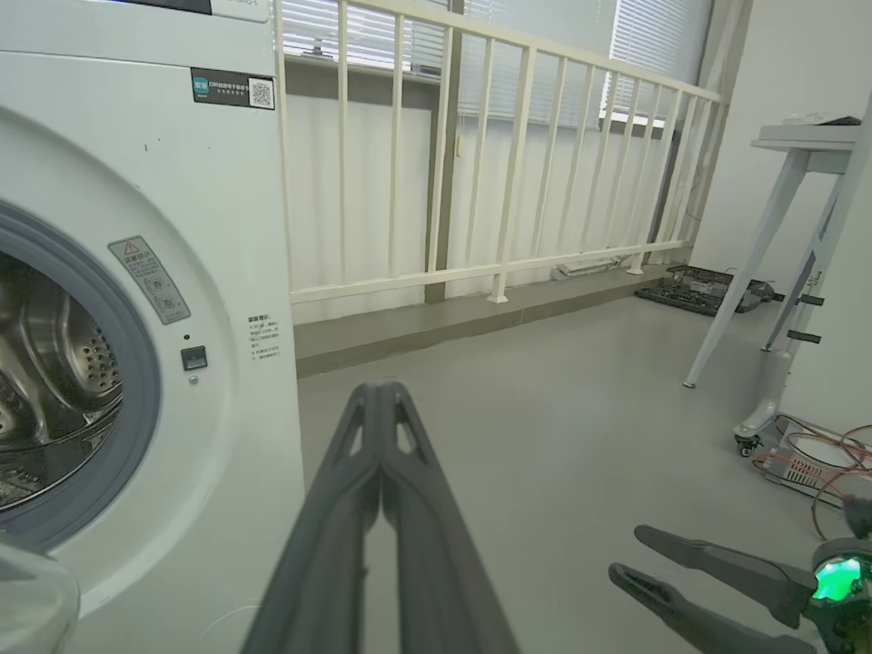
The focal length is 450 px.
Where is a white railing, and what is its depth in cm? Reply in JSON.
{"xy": [617, 216], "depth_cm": 206.7}
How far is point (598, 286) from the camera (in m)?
1.958
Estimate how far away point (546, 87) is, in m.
1.560
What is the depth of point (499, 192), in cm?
163.2
